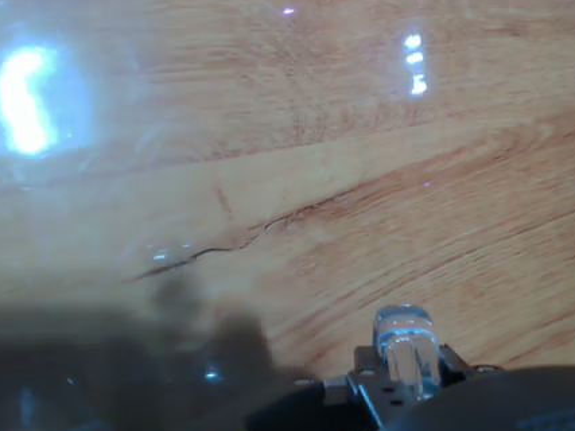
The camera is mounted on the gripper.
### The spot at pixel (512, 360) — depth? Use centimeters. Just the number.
47.0

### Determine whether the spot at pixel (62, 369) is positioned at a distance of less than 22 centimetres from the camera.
No

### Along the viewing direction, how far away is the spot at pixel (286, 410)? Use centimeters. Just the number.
12.4

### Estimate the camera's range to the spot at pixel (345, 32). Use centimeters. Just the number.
40.1

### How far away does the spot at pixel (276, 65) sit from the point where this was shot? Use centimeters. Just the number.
38.1

